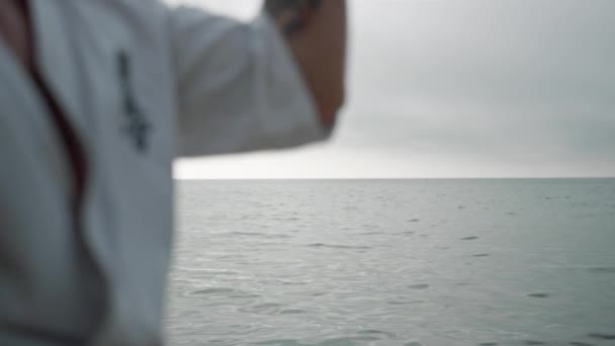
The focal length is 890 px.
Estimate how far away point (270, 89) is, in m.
1.38
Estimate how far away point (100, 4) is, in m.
1.35
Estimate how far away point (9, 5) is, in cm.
133.6
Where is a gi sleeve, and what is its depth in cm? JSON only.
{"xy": [238, 86], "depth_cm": 137.6}
